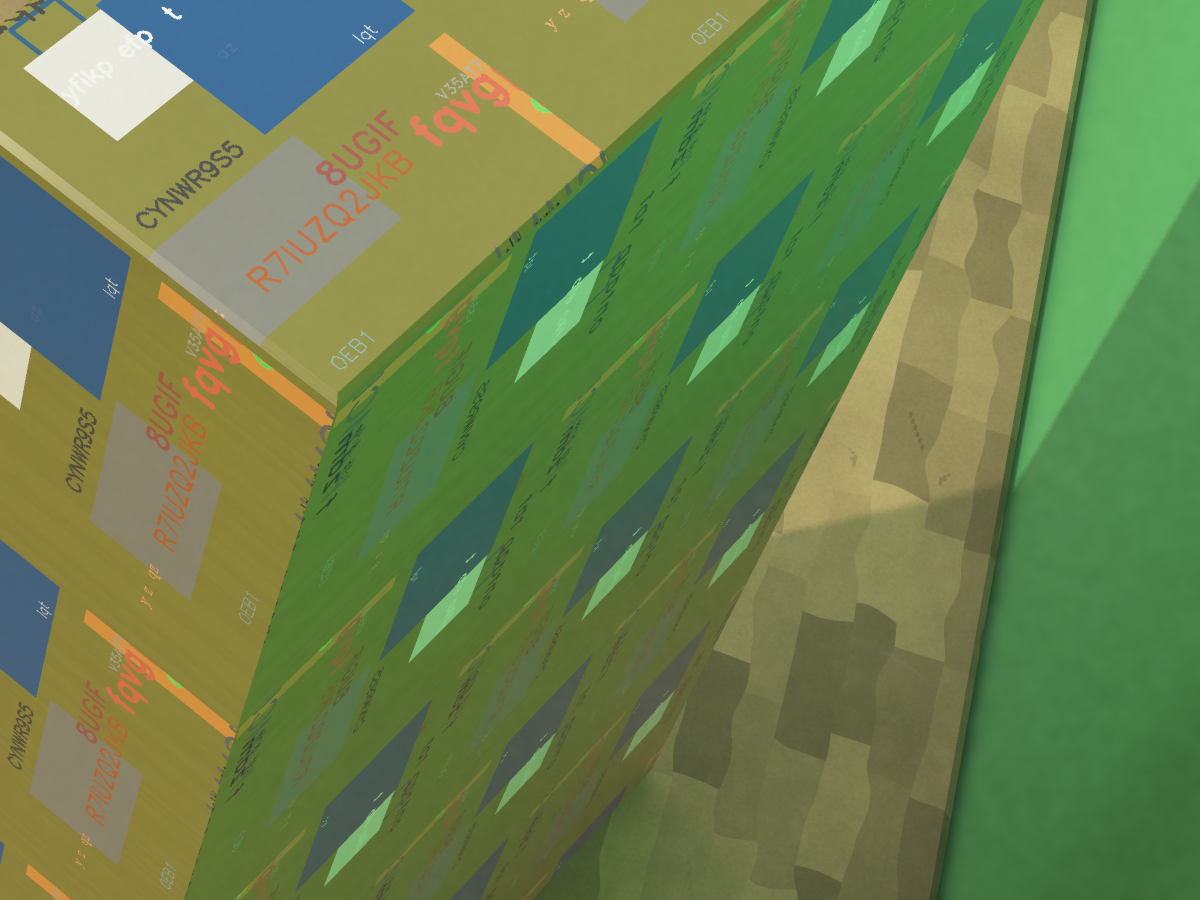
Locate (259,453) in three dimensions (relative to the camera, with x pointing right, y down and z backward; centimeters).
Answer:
(-3.4, 0.0, -35.3)

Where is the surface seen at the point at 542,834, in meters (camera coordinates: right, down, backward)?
(-0.010, 0.070, -0.637)

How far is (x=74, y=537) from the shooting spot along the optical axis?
0.387 meters

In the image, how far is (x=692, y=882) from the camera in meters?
0.694

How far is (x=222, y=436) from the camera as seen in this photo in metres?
0.356

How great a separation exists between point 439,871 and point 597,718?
4.9cm

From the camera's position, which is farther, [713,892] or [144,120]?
[713,892]

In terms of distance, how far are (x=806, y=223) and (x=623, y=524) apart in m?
0.057

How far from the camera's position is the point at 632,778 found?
0.690m

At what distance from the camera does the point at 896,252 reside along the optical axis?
55.3 cm

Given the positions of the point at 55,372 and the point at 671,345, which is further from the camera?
the point at 671,345

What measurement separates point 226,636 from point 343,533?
18 mm

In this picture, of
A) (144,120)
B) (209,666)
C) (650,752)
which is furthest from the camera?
(650,752)

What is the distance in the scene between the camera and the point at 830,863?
70.4 centimetres

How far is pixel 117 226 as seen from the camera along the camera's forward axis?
34.5 centimetres

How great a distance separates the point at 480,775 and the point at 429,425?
0.575 feet

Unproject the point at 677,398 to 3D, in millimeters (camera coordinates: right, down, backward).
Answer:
(11, -7, -480)

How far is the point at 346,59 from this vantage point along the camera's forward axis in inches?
14.33

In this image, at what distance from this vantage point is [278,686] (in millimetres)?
394

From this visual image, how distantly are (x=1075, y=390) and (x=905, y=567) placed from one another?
52mm

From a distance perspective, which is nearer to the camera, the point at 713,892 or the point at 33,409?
the point at 33,409

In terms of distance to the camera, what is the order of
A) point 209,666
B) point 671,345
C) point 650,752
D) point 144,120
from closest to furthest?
point 144,120
point 209,666
point 671,345
point 650,752

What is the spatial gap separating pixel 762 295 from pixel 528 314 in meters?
0.108
